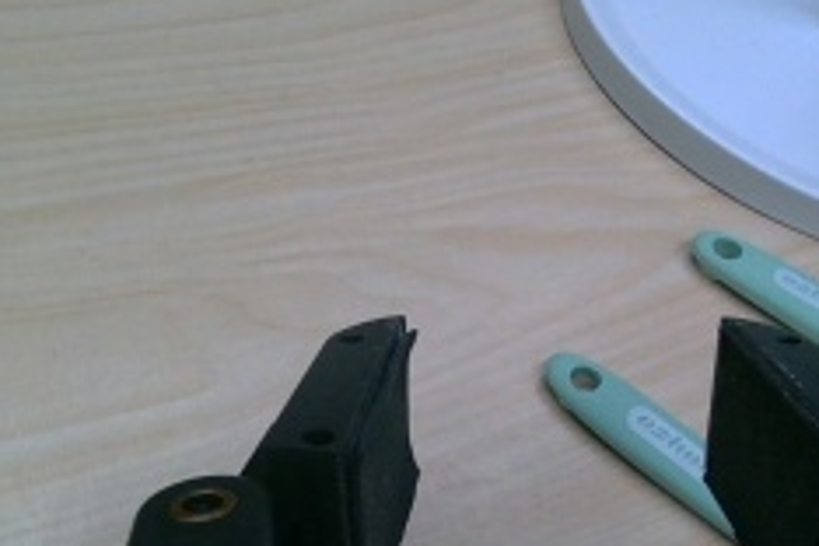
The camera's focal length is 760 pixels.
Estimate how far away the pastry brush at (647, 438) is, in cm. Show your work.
Actual size ≈ 1.4 cm
Edges: (630, 463), (667, 412)
Size in pixels = sqrt((667 - 630)^2 + (463 - 412)^2) = 63 px
Distance = focal length * actual size / size in pixels = 760 * 1.4 / 63 = 16.9 cm
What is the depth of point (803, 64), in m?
0.251
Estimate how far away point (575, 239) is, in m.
0.201
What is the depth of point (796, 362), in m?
0.095
